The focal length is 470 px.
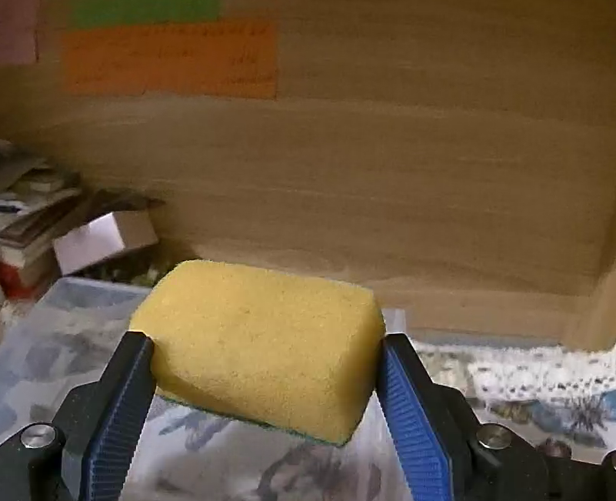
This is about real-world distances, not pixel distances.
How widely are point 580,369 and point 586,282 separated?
0.361 ft

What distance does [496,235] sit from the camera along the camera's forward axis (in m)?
0.400

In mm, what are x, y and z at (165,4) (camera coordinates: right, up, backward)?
(-115, 205, -344)

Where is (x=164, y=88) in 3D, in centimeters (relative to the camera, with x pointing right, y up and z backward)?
(-12.2, 13.9, -38.0)

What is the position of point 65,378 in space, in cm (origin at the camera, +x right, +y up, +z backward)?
(-18.8, -10.3, -32.9)

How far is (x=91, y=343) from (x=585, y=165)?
17.61 inches

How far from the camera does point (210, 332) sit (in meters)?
0.105

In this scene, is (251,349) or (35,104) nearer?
(251,349)

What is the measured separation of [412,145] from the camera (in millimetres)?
376

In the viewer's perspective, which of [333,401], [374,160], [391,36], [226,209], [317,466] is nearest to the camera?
[333,401]

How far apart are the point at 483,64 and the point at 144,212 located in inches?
12.77

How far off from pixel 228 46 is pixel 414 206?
0.205 m

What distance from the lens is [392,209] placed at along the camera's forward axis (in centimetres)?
40.4

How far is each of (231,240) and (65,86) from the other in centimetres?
21.9

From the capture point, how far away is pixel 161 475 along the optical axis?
268mm

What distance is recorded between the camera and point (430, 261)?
42.0 centimetres

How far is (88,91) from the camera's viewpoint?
388 mm

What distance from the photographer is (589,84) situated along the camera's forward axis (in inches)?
12.77

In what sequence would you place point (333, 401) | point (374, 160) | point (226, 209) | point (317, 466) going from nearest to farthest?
point (333, 401), point (317, 466), point (374, 160), point (226, 209)

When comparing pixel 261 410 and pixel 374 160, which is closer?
pixel 261 410

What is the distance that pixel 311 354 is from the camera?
100 millimetres

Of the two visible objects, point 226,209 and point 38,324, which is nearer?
point 38,324

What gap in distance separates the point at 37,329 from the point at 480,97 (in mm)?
376
